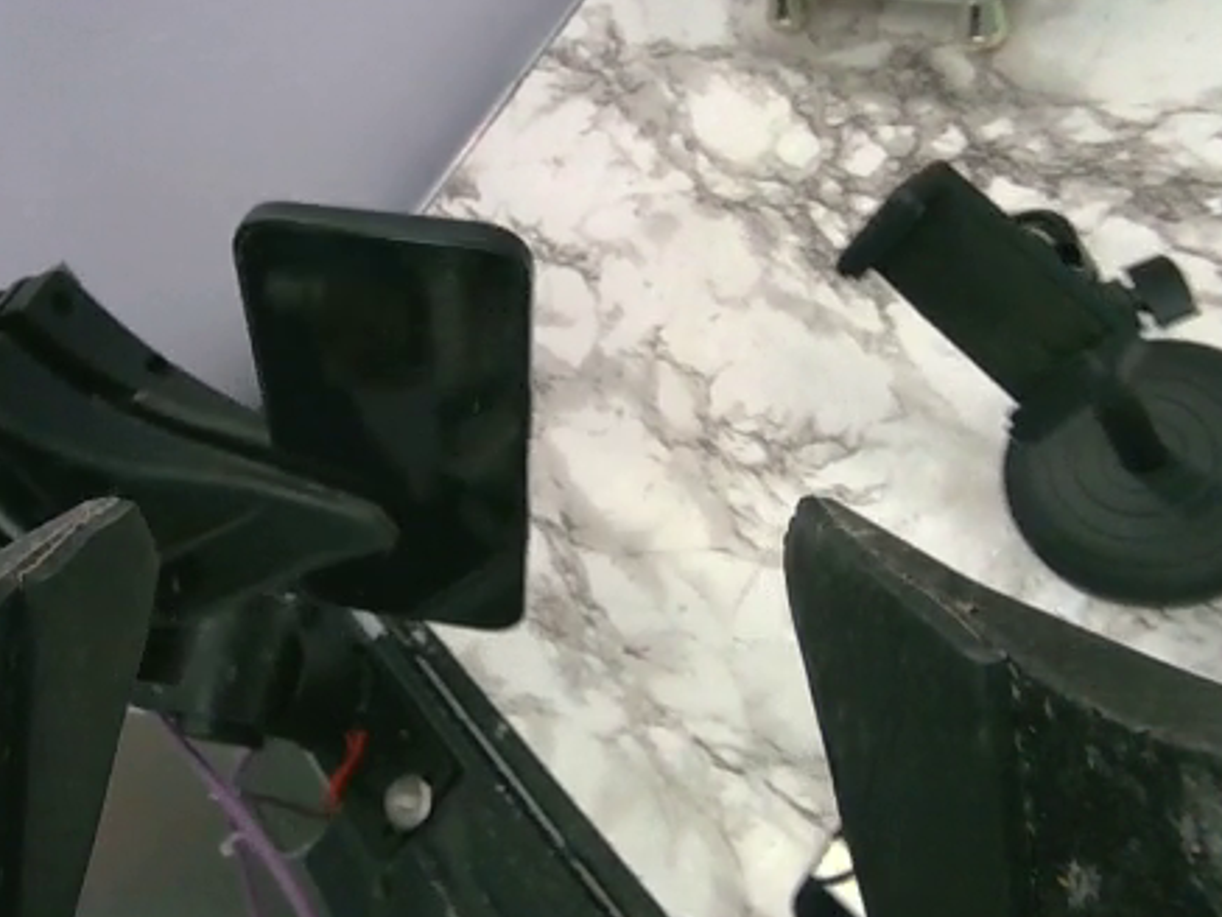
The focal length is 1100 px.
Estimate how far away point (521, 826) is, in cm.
55.5
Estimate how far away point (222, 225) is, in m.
0.79
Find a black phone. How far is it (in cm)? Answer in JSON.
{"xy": [390, 317], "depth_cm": 26.1}
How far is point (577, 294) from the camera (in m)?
0.68
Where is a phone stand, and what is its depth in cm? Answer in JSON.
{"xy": [1159, 476], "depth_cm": 42.6}
